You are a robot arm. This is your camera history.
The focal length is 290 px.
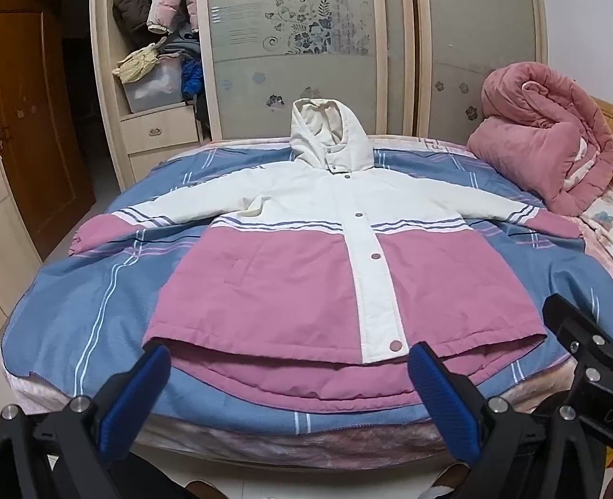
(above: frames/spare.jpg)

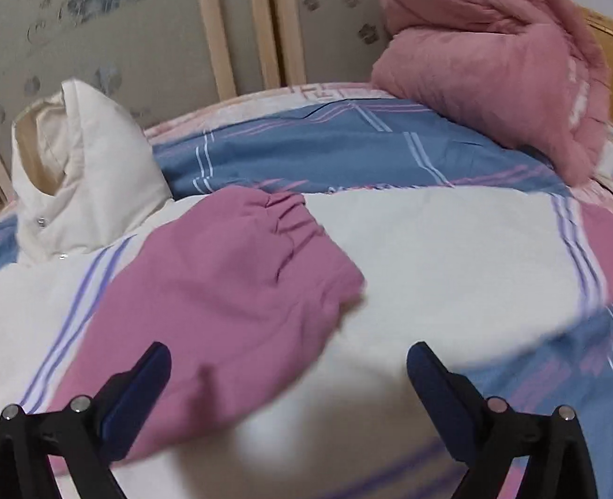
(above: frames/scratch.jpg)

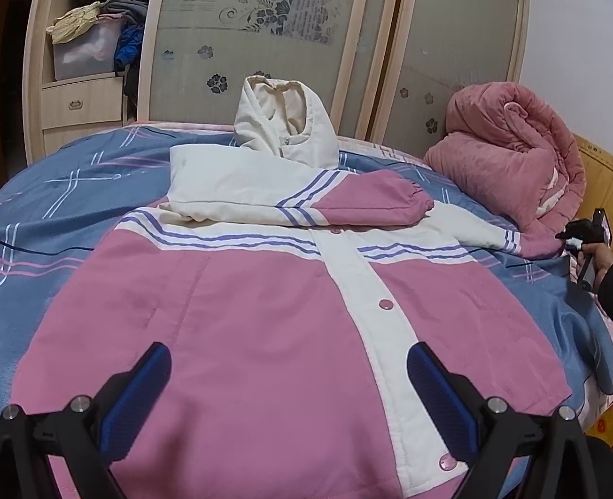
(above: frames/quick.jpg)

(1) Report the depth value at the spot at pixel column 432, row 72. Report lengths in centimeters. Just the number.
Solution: 106.6
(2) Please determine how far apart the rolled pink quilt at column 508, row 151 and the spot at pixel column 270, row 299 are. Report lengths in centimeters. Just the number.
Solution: 99.9
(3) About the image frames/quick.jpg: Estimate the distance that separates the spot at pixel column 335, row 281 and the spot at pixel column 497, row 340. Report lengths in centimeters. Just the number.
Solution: 20.5
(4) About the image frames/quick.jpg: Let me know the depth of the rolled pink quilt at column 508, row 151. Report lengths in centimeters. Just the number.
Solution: 78.3
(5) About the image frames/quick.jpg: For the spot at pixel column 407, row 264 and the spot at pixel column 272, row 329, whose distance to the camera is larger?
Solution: spot at pixel column 407, row 264
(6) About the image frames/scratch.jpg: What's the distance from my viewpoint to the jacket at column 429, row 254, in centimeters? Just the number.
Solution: 17.8
